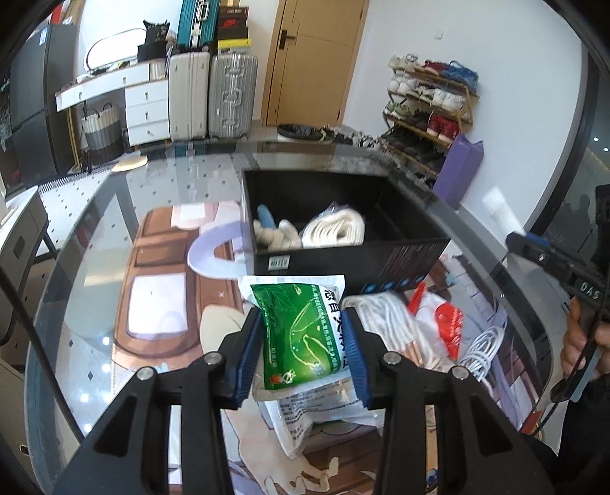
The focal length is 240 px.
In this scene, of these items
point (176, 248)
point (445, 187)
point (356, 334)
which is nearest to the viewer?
point (356, 334)

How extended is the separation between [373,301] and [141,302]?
201mm

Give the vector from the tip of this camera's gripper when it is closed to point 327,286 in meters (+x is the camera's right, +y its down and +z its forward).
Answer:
(0.014, -0.015, 0.008)

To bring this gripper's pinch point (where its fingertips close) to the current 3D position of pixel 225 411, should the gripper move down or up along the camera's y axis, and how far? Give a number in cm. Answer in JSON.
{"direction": "down", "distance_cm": 7.2}

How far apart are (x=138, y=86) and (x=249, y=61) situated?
0.824 m

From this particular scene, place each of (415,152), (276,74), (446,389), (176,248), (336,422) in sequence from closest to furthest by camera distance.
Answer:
(446,389) < (336,422) < (176,248) < (415,152) < (276,74)

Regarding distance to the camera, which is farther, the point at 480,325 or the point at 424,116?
the point at 424,116

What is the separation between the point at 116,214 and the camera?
247 mm

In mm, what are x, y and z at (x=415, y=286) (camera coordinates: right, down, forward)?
(120, 36, 232)

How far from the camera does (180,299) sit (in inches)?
7.10

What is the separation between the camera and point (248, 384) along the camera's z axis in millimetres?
78

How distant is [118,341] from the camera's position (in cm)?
13.6

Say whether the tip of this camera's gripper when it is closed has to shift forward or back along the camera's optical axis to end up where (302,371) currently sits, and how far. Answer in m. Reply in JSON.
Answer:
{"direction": "back", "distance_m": 0.025}

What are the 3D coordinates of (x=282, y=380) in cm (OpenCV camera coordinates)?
(-1.1, 6.2, 10.2)

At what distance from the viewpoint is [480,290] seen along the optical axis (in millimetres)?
254

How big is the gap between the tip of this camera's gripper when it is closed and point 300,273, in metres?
0.034

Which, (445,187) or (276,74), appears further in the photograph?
(276,74)

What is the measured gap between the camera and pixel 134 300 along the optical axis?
0.167m

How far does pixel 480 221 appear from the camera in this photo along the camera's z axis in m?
1.270

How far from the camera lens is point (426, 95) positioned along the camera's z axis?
44.40 inches

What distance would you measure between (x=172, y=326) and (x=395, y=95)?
2.067 metres

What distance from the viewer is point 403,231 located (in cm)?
24.4

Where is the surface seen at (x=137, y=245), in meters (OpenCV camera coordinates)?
(-0.184, -0.008, 0.213)

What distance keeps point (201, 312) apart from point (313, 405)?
11.4 centimetres

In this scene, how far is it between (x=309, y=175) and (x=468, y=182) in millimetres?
1545

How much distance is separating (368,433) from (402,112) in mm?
1862

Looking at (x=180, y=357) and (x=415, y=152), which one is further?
(x=415, y=152)
